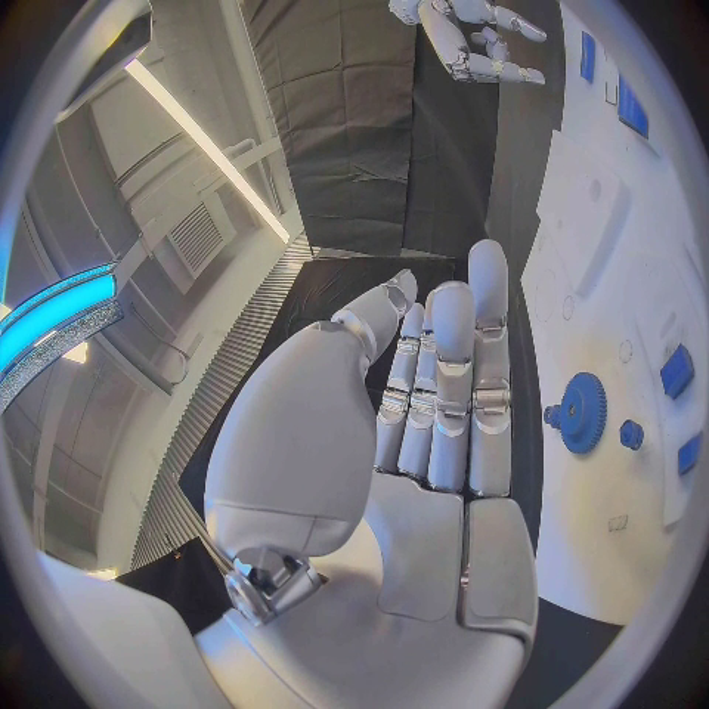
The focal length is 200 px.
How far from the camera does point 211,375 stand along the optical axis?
1361 millimetres

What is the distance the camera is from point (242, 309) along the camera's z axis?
170.8cm

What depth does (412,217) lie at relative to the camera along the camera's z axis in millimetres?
1091

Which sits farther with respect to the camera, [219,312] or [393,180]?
[219,312]

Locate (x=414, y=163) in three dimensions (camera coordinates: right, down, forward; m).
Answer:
(0.291, -0.787, 0.821)

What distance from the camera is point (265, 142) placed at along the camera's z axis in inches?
69.65

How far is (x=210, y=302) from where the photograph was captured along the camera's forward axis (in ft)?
6.03

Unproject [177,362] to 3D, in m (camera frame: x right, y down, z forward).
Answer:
(-1.720, 0.051, 1.474)

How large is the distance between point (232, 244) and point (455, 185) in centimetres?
257.4

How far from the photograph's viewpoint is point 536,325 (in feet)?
0.77

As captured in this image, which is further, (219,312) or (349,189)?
(219,312)

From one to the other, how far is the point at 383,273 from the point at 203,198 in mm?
1897

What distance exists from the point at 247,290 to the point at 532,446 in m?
2.21

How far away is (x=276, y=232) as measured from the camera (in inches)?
82.25

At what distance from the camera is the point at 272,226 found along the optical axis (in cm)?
197.7

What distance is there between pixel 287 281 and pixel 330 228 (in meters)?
0.59

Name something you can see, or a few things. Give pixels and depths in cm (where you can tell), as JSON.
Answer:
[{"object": "wall vent", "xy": [192, 238], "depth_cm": 160.5}, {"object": "long strip light", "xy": [206, 148]}]
